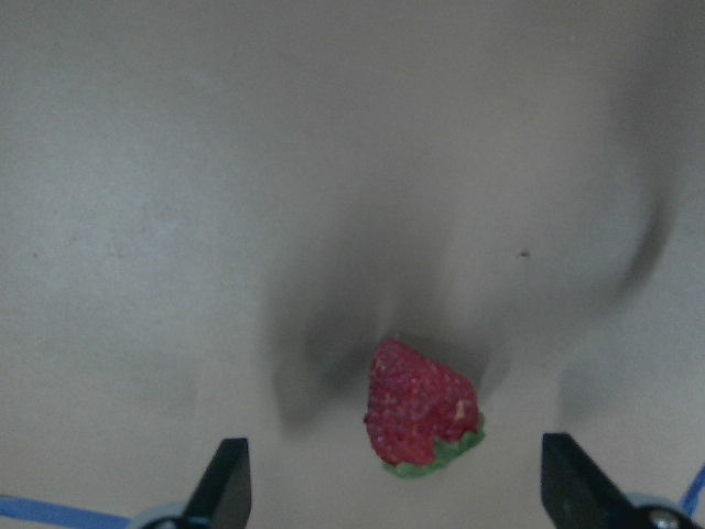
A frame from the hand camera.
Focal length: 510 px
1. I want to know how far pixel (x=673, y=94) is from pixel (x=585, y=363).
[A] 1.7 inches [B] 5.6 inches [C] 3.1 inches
C
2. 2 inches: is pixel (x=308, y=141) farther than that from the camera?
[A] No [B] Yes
B
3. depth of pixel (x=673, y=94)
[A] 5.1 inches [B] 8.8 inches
A
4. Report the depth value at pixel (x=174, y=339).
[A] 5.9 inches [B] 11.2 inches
A
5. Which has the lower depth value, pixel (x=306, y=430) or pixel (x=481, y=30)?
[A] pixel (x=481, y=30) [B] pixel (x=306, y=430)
A
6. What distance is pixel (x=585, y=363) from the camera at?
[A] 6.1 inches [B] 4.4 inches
A
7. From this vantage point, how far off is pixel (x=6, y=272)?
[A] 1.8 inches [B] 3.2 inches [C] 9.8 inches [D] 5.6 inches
D
